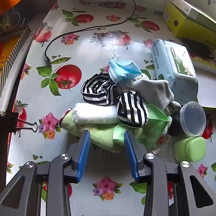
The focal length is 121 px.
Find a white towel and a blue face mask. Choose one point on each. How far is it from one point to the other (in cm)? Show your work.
White towel: at (95, 114), depth ≈ 18.9 cm
Blue face mask: at (124, 69), depth ≈ 21.4 cm
Offset in the image plane ≈ 9.4 cm
Depth offset = 21.4 − 18.9 = 2.5 cm
Distance = √(offset in the image plane² + depth offset²) = √(9.4² + 2.5²) = 9.7 cm
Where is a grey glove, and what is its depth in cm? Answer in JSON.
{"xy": [156, 93], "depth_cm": 18.2}
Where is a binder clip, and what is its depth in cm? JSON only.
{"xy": [26, 126], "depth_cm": 23.0}
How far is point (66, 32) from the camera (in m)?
0.323
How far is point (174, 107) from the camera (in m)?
0.192
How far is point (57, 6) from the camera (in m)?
0.299
